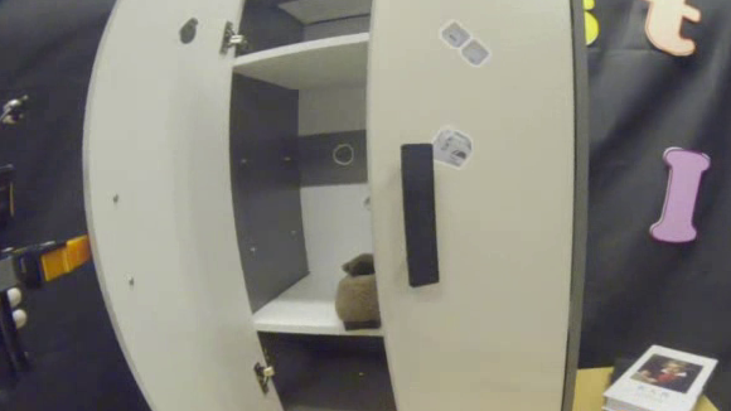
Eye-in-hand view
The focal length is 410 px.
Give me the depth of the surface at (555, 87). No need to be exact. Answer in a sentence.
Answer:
The camera depth at the surface at (555, 87) is 43 cm.
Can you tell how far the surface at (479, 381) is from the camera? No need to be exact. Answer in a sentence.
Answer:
Along the camera's viewing axis, the surface at (479, 381) is 44 cm out.
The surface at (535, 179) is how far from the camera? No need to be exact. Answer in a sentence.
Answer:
The camera sees the surface at (535, 179) at a depth of 44 cm.
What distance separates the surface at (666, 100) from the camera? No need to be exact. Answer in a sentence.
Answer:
The distance from the camera to the surface at (666, 100) is 88 cm.
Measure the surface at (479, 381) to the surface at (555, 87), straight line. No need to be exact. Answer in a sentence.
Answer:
The surface at (479, 381) and the surface at (555, 87) are 43 cm apart.
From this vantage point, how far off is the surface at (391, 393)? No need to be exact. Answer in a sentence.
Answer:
The distance from the camera to the surface at (391, 393) comes out to 67 cm.
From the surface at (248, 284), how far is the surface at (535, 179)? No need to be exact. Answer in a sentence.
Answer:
As the crow flies, the surface at (248, 284) to the surface at (535, 179) is 47 cm.
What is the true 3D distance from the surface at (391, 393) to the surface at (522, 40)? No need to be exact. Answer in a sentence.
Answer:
From the surface at (391, 393) to the surface at (522, 40) it is 68 cm.
